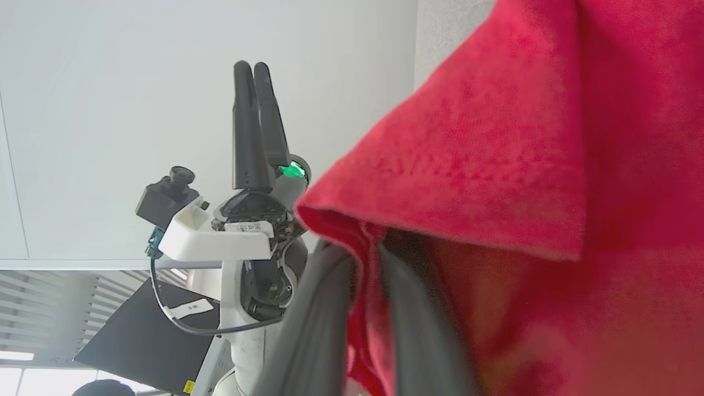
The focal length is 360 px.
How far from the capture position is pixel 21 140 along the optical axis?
0.679 meters

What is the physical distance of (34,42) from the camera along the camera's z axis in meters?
0.618

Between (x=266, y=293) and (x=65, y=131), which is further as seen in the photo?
(x=65, y=131)

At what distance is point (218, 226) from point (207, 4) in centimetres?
53.8

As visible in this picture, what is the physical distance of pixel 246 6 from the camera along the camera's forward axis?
61.7 cm

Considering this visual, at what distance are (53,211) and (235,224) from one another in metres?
0.720

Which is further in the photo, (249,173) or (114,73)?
(114,73)

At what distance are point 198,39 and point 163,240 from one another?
0.503m

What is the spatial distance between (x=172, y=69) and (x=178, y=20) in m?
0.086

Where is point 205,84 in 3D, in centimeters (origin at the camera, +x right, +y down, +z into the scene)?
(-27.2, -21.2, 66.0)

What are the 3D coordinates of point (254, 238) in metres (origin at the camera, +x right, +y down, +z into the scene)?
(-0.064, 0.026, 0.238)

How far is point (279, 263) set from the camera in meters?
0.264

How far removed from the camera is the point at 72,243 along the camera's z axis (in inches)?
29.75

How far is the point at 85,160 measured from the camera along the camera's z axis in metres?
0.700

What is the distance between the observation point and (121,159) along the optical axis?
0.702 meters

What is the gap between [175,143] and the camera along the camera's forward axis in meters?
0.695

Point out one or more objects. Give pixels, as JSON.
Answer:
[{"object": "garment", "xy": [595, 133]}]
